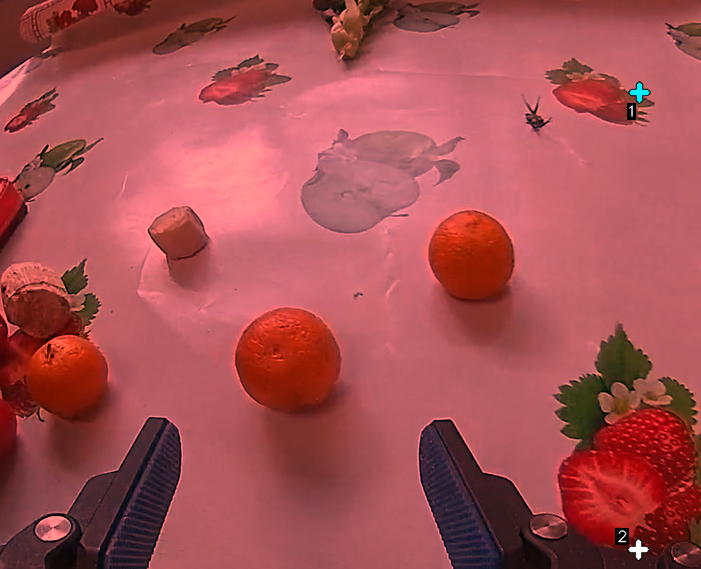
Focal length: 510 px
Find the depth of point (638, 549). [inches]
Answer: 5.0
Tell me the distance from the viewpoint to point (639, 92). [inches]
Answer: 11.8
